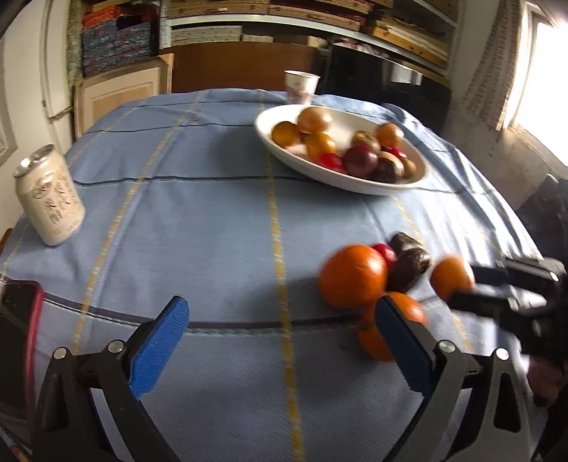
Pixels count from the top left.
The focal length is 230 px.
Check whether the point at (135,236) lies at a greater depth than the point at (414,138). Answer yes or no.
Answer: no
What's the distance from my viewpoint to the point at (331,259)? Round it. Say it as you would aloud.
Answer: fifteen centimetres
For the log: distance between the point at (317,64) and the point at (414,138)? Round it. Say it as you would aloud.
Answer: ninety-six centimetres
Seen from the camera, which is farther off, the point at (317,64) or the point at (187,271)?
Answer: the point at (317,64)
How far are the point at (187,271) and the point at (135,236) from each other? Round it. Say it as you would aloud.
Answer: seven centimetres
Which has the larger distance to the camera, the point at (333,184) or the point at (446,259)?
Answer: the point at (333,184)
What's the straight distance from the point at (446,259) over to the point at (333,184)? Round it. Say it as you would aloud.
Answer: fourteen centimetres
